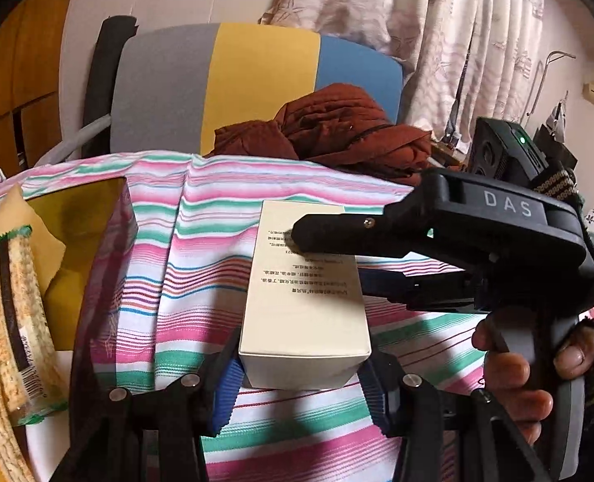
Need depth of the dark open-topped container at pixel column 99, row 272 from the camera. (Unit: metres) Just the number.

0.108

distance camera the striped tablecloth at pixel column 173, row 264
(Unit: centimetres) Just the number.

17.7

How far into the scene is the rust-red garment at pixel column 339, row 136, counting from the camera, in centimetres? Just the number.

39.1

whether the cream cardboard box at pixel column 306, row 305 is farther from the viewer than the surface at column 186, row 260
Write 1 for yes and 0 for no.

0

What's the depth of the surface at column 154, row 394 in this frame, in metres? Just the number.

0.066

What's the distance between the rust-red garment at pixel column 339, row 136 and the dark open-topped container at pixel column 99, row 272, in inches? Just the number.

15.1

